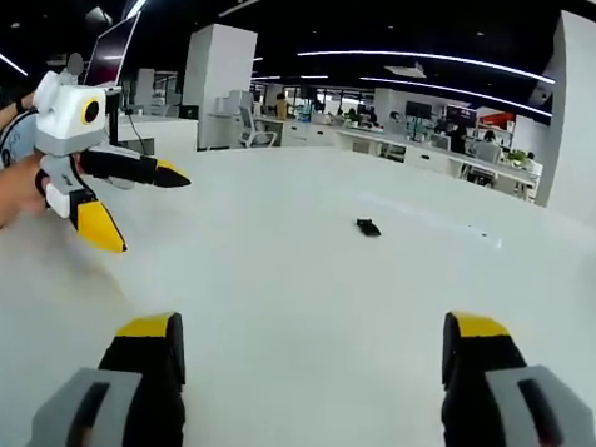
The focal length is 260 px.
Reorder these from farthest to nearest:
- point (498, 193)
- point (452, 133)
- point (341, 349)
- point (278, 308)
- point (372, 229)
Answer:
1. point (452, 133)
2. point (498, 193)
3. point (372, 229)
4. point (278, 308)
5. point (341, 349)

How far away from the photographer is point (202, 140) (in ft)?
14.71

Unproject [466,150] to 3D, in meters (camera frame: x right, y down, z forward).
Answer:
(2.542, -1.062, 3.276)

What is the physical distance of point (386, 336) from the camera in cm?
15.8

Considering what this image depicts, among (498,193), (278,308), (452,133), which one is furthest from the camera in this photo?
(452,133)

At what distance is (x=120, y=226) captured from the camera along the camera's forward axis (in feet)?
0.82

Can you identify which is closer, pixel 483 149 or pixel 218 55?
pixel 483 149

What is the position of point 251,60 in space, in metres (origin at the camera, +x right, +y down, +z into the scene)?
(-0.985, -3.224, 4.473)

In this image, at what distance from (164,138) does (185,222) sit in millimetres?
1947

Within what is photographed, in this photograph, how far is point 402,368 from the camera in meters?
0.13

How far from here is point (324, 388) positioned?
0.12 metres

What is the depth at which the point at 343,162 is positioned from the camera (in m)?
0.76

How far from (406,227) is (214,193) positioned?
0.28 m

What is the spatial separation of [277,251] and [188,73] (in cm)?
567.5

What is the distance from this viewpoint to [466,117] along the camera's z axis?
11.956 feet

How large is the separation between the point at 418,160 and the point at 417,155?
4.8 centimetres

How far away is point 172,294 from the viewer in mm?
173

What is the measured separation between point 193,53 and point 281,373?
19.031 feet

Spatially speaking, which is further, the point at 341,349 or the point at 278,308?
the point at 278,308

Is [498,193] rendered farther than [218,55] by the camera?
No

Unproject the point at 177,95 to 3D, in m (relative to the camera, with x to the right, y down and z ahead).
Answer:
(-2.692, -2.727, 4.829)

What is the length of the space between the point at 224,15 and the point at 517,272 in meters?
5.20

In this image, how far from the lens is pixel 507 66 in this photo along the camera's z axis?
2730 mm
